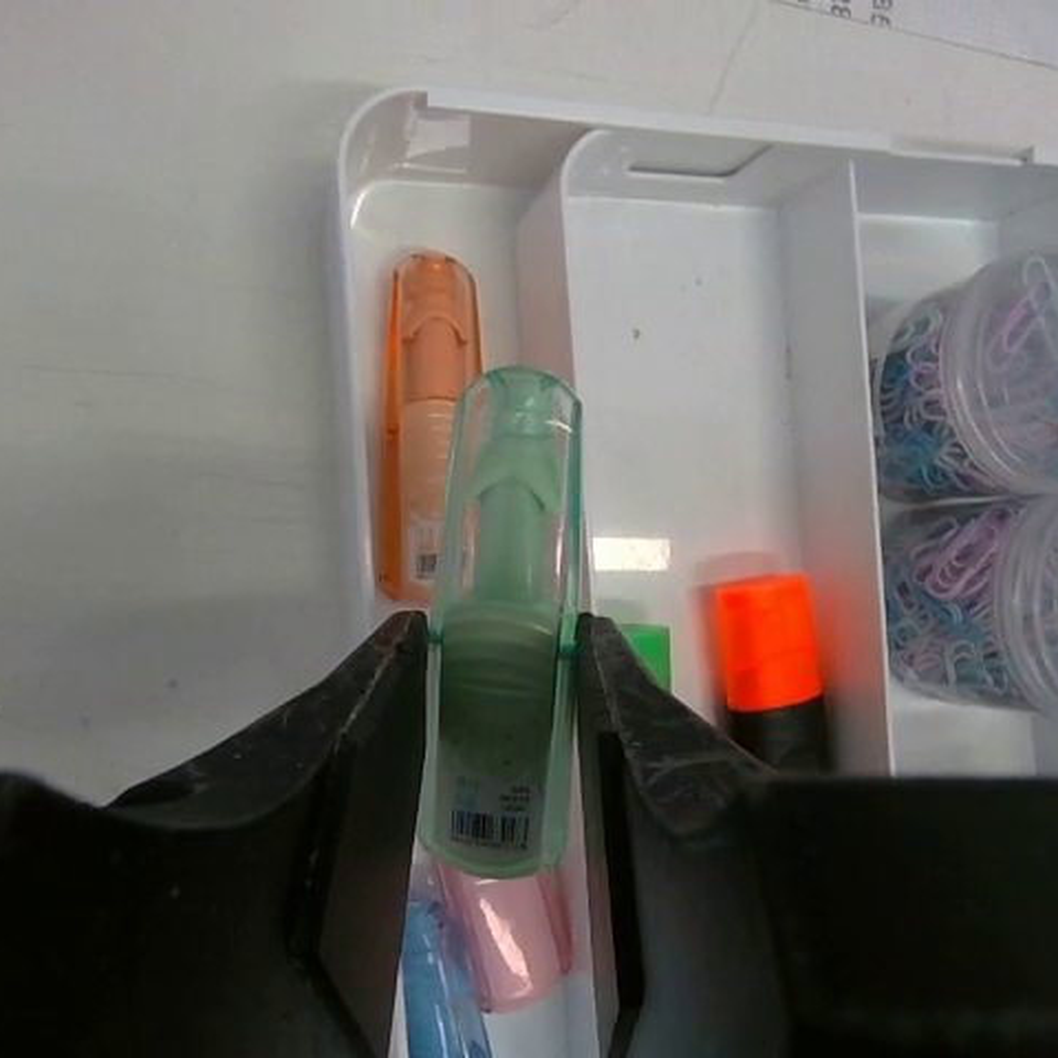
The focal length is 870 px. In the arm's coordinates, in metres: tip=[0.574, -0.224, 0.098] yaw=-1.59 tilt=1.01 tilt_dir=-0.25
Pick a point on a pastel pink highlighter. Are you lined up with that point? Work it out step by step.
Pastel pink highlighter: at (514, 920)
Where the gripper would land, going straight down: (503, 634)
Error right in the image: about 0.021 m
Error up in the image: about -0.070 m
Image right, in the arm's axes = (cos(yaw), sin(yaw)) = (cos(-1.59), sin(-1.59)) = (-0.019, -1.000)
Image up, in the arm's axes = (-sin(yaw), cos(yaw)) = (1.000, -0.019)
Move = error right * image right + error up * image up = 0.021 * (-0.019, -1.000) + (-0.070) * (1.000, -0.019) = (-0.070, -0.020) m
Target = tip + move = (0.574, -0.224) + (-0.070, -0.020) = (0.504, -0.244) m
Length of the move = sqrt((-0.070)^2 + (-0.020)^2) = 0.073 m
Lined up (within 0.02 m)? 0.073 >= 0.02, so no
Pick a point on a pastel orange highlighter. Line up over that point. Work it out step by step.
Pastel orange highlighter: at (435, 340)
Where the gripper would land, going straight down: (503, 634)
Error right in the image: about -0.001 m
Error up in the image: about 0.068 m
Image right, in the arm's axes = (cos(yaw), sin(yaw)) = (cos(-1.59), sin(-1.59)) = (-0.019, -1.000)
Image up, in the arm's axes = (-sin(yaw), cos(yaw)) = (1.000, -0.019)
Move = error right * image right + error up * image up = -0.001 * (-0.019, -1.000) + 0.068 * (1.000, -0.019) = (0.068, 0.000) m
Target = tip + move = (0.574, -0.224) + (0.068, 0.000) = (0.642, -0.224) m
Length of the move = sqrt(0.068^2 + 0.000^2) = 0.068 m
Lined up already (within 0.02 m)? 0.068 >= 0.02, so no
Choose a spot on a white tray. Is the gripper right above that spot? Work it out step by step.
White tray: at (695, 270)
Where the gripper would land, going straight down: (503, 634)
Error right in the image: about 0.072 m
Error up in the image: about 0.097 m
Image right, in the arm's axes = (cos(yaw), sin(yaw)) = (cos(-1.59), sin(-1.59)) = (-0.019, -1.000)
Image up, in the arm's axes = (-sin(yaw), cos(yaw)) = (1.000, -0.019)
Move = error right * image right + error up * image up = 0.072 * (-0.019, -1.000) + 0.097 * (1.000, -0.019) = (0.096, -0.074) m
Target = tip + move = (0.574, -0.224) + (0.096, -0.074) = (0.670, -0.298) m
Length of the move = sqrt(0.096^2 + (-0.074)^2) = 0.121 m
Lined up (within 0.02 m)? 0.121 >= 0.02, so no
